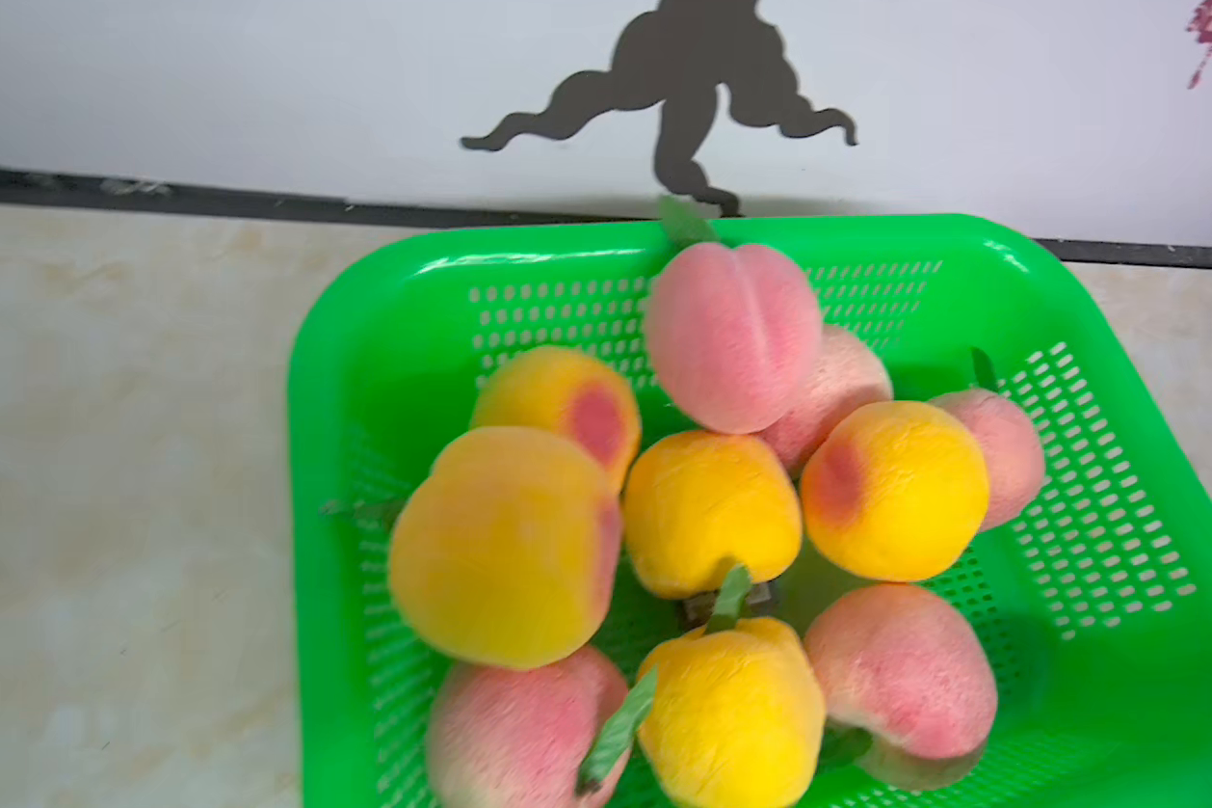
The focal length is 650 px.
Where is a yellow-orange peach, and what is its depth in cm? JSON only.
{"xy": [505, 545], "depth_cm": 18.4}
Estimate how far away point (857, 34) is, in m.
0.365
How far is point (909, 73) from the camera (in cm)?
38.9
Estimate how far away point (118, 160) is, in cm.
35.0
